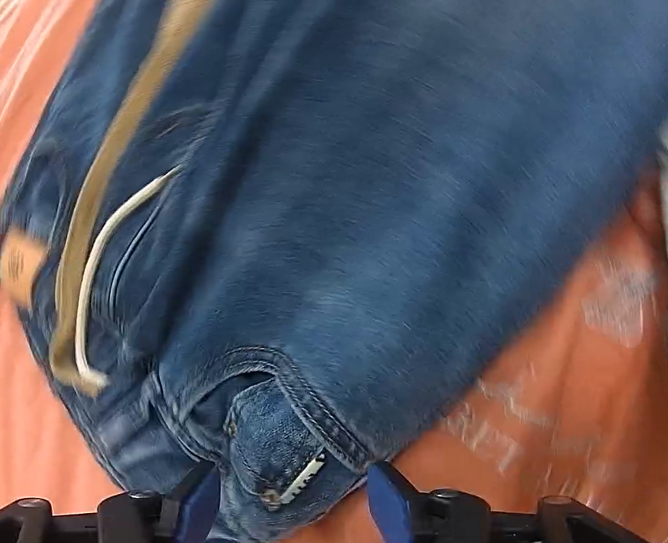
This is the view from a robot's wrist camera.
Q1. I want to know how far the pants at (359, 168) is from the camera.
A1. 0.213 m

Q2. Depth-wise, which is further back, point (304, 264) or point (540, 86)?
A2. point (304, 264)

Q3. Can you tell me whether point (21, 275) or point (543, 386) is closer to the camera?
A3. point (543, 386)

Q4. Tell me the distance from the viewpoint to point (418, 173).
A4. 0.199 m

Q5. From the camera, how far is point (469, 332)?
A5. 0.185 m

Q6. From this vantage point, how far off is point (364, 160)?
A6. 0.212 m

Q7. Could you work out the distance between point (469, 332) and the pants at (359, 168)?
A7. 0.083 m

